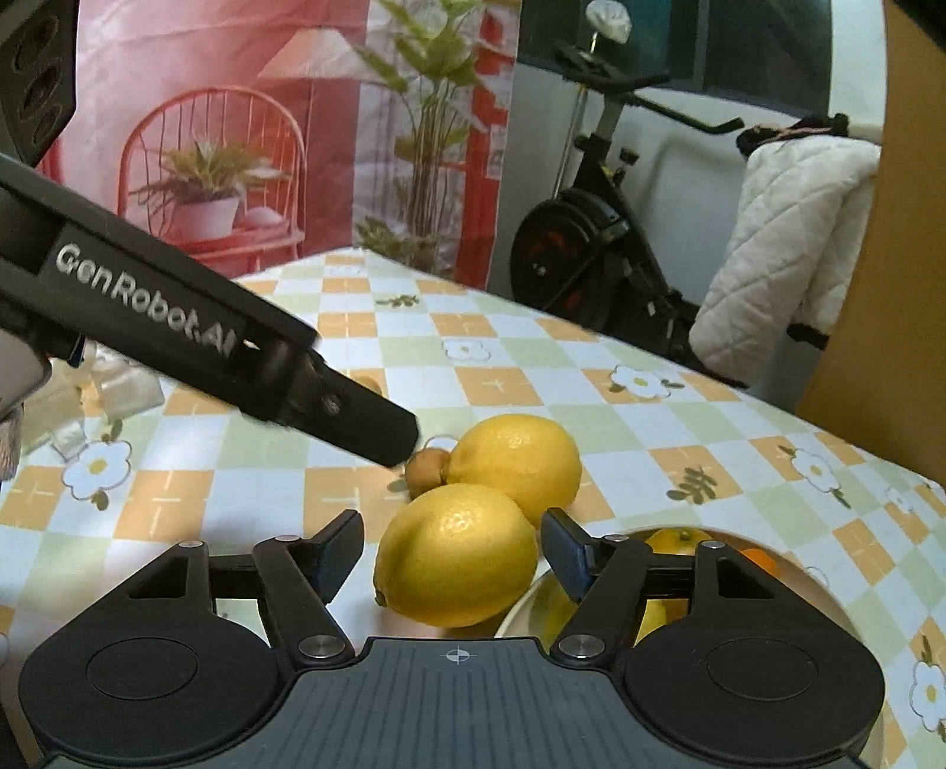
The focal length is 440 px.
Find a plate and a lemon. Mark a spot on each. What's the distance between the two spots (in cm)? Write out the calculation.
Plate: at (527, 617), depth ≈ 15.2 cm
Lemon: at (458, 556), depth ≈ 14.9 cm
Difference in the image plane ≈ 3.7 cm
Depth difference = 15.2 - 14.9 = 0.3 cm
Straight-line distance = sqrt(difference in the image plane^2 + depth difference^2) = sqrt(3.7^2 + 0.3^2) = 3.7 cm
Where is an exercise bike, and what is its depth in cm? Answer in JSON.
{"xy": [583, 262], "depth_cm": 112.7}
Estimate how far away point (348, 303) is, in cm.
43.9
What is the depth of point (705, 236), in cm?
106.6
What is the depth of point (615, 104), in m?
0.90
